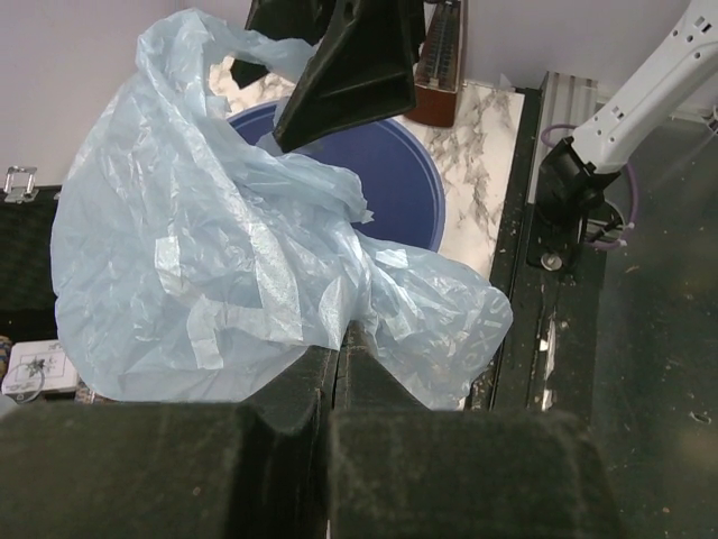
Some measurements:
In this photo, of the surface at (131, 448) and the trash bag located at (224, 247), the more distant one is the trash bag located at (224, 247).
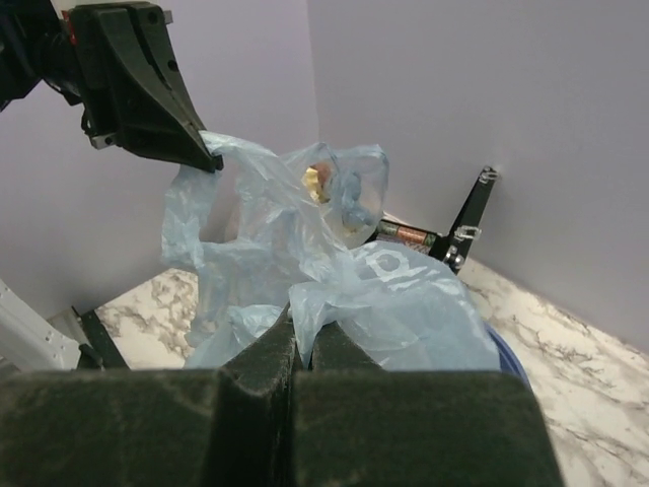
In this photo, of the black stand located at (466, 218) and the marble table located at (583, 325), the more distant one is the marble table.
